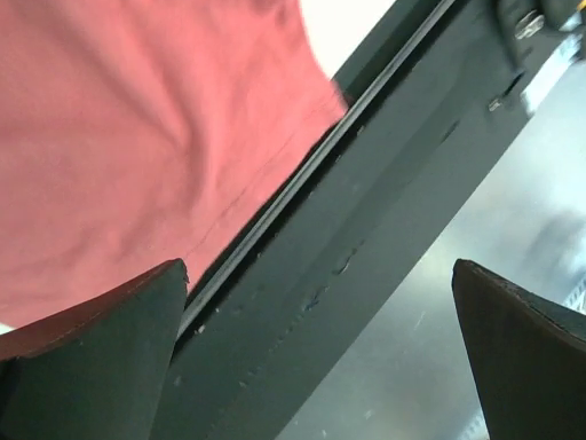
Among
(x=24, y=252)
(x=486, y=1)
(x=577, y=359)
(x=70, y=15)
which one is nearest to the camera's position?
(x=577, y=359)

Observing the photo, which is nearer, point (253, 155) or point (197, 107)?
point (197, 107)

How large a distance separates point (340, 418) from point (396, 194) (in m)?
0.214

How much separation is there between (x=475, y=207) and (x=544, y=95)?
10.6cm

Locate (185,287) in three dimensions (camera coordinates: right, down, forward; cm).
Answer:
(-3.6, 2.2, 15.3)

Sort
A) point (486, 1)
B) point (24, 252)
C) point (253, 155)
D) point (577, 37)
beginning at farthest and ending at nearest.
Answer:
point (577, 37), point (486, 1), point (253, 155), point (24, 252)

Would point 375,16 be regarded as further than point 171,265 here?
Yes

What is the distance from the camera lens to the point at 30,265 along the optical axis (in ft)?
0.673

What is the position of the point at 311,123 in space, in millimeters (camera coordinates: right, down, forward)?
(10, -54, 252)

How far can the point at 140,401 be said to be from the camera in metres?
0.115

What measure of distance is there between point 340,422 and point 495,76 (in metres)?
0.311

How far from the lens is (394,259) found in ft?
1.101

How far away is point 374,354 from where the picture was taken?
0.379 m

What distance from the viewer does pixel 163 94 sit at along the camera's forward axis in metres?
0.201

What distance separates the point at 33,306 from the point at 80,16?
130mm

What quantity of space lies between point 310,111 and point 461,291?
0.475 ft

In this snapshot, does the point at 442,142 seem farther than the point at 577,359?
Yes

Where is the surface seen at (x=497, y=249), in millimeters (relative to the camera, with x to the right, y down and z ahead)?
(193, 28, 415)

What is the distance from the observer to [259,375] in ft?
1.024

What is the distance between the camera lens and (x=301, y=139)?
0.252 m

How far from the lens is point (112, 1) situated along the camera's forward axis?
6.89 inches

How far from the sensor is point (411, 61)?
270mm

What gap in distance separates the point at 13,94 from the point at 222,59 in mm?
84
